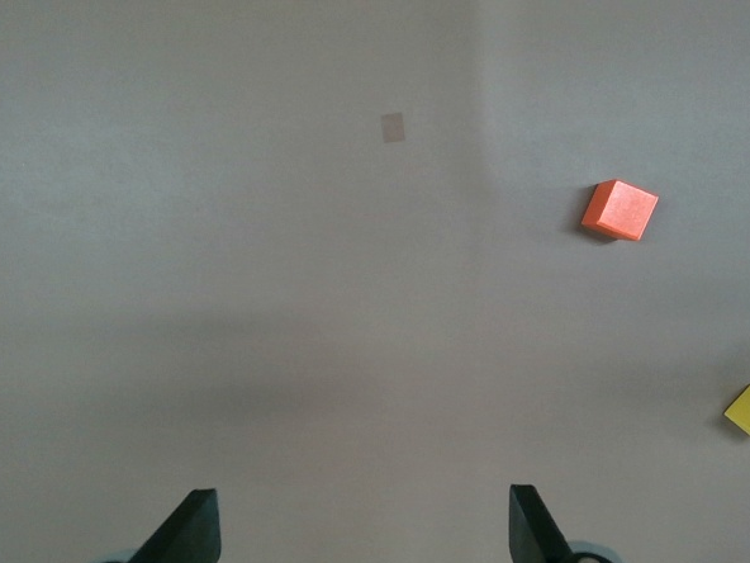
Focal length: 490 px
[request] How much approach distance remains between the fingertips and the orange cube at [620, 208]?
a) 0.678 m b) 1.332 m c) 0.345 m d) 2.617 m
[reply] c
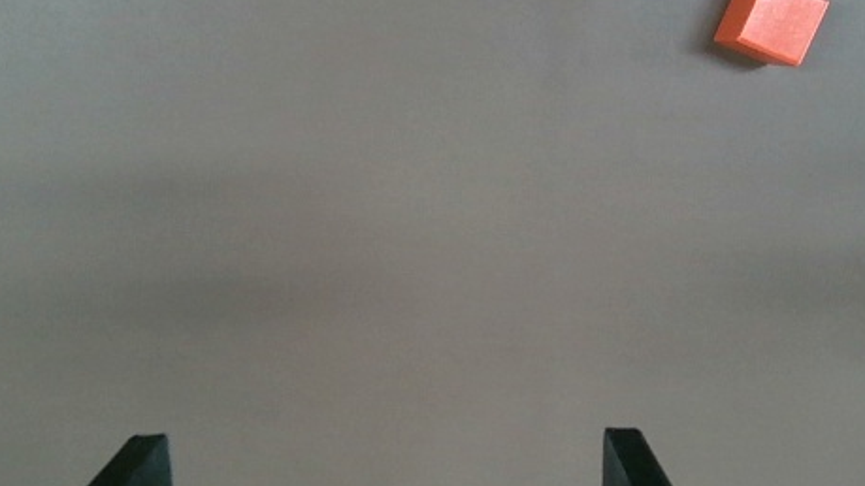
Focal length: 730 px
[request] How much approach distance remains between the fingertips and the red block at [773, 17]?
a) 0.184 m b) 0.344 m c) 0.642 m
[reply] b
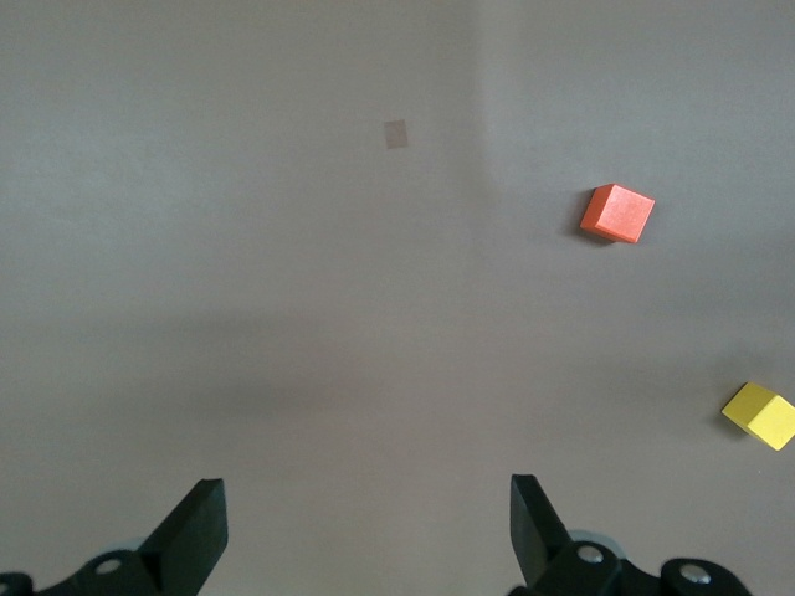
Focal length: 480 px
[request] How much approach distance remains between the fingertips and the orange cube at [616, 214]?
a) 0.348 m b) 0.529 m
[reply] a
